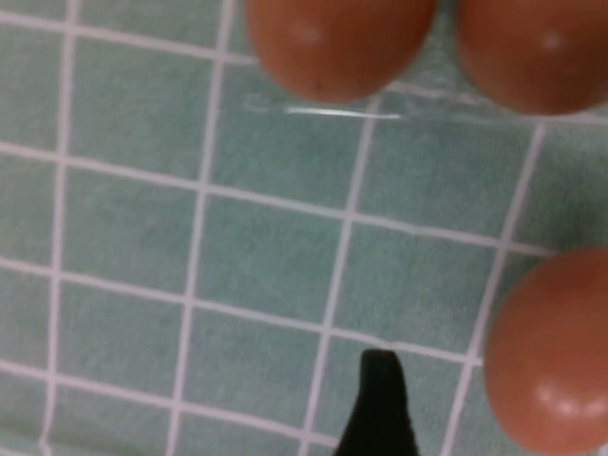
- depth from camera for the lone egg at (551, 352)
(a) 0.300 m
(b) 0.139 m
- (b)
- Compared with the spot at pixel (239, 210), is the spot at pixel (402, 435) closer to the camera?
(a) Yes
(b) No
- (a)
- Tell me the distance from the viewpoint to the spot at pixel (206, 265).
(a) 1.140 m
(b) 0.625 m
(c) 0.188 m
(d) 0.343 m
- (c)
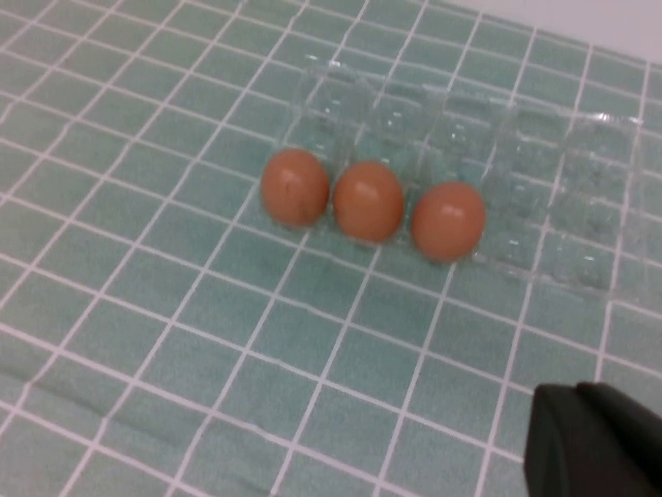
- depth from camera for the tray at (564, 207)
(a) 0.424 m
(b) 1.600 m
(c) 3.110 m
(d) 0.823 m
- (a)
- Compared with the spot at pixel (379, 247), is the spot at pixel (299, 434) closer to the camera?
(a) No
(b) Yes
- (b)
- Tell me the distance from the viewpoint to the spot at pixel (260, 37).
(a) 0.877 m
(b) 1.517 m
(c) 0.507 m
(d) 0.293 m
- (c)
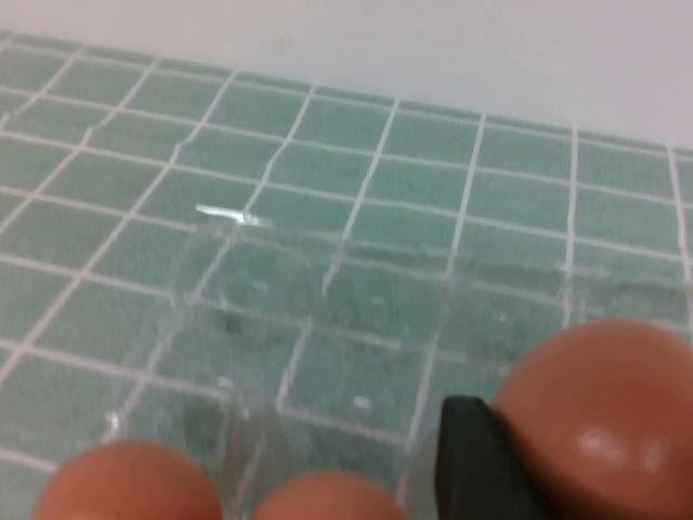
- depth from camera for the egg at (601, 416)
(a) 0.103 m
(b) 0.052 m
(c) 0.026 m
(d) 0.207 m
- (a)
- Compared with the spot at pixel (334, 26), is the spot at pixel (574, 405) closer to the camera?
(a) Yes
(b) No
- (a)
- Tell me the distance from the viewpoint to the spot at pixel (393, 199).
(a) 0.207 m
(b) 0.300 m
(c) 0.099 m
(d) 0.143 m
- (b)
